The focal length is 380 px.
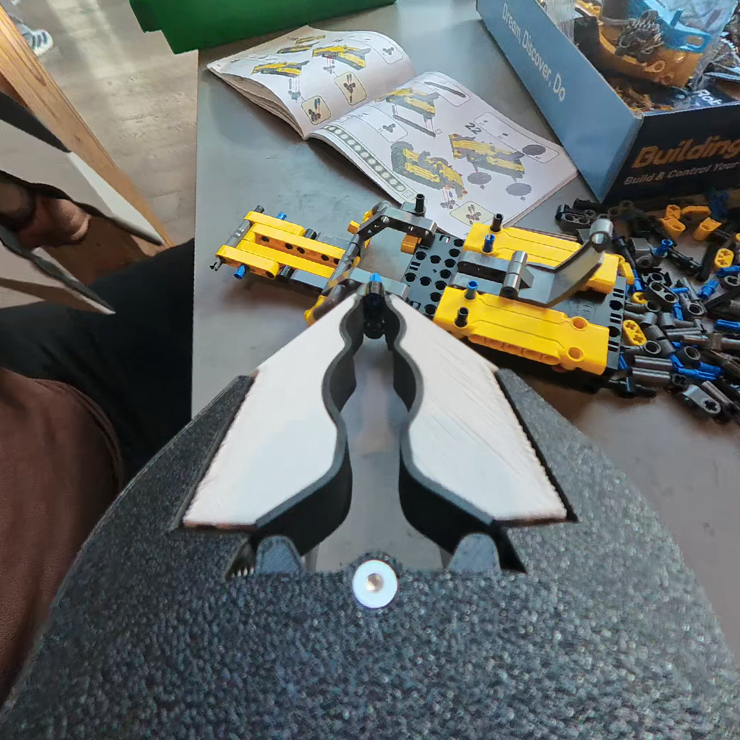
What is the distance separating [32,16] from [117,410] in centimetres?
393.4

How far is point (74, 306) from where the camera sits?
0.217 meters

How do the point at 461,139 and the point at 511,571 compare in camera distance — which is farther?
the point at 461,139

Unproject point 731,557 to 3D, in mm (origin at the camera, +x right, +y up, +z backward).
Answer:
(137, -70, -149)

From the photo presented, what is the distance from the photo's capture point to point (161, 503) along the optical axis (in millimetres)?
69

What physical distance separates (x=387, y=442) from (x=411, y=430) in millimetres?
104

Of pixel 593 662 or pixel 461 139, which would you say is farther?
pixel 461 139

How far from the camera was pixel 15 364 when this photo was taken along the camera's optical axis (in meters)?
0.326

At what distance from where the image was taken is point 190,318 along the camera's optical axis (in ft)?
1.187

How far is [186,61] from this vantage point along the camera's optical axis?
1.937 metres

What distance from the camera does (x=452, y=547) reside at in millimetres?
74

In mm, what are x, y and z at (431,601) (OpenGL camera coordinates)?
(8, -30, -52)

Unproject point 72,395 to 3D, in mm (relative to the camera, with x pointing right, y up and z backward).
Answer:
(-233, -18, -309)

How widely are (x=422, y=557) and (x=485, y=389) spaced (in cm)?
9.9

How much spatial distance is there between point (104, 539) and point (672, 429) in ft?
0.684

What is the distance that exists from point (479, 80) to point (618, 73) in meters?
0.110

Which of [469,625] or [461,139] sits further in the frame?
[461,139]

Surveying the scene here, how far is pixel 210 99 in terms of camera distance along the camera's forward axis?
0.349 metres

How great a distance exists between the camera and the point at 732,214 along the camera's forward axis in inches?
8.66

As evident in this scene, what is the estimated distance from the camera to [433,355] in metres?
0.103
